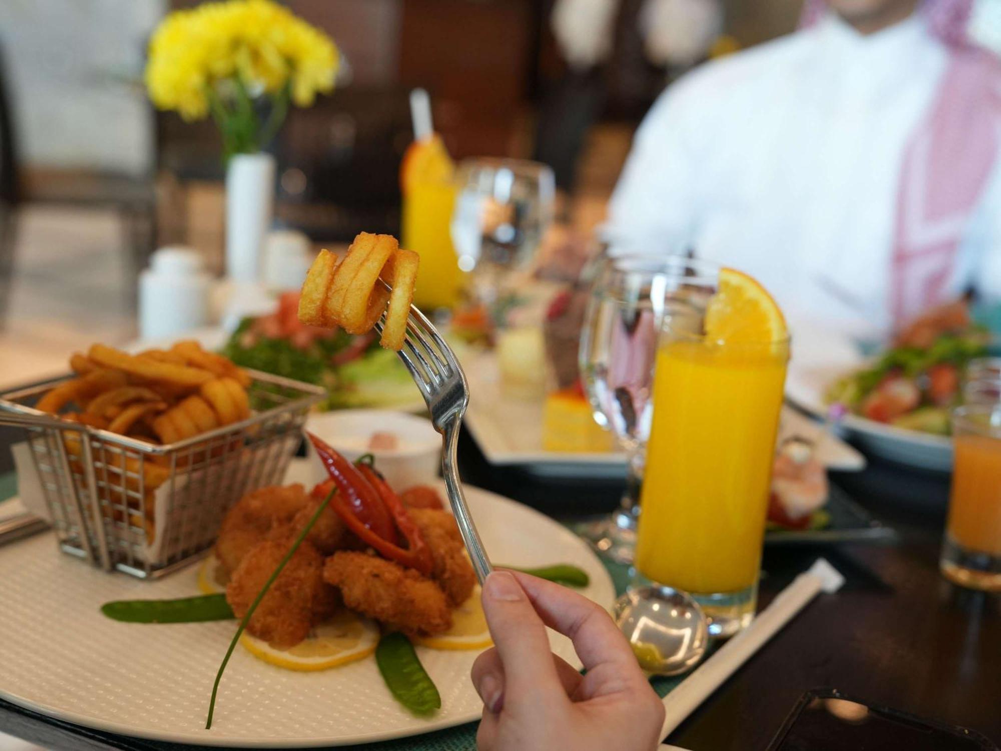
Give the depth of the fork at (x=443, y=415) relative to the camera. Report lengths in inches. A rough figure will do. 24 inches
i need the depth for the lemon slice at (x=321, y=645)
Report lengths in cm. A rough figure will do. 65 centimeters
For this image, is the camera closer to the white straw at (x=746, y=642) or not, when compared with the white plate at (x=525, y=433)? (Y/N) Y
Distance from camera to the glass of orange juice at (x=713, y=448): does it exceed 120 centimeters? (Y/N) N
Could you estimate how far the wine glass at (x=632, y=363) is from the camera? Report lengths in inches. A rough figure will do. 30 inches
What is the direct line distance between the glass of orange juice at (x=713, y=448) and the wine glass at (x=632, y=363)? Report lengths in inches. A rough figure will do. 3 inches
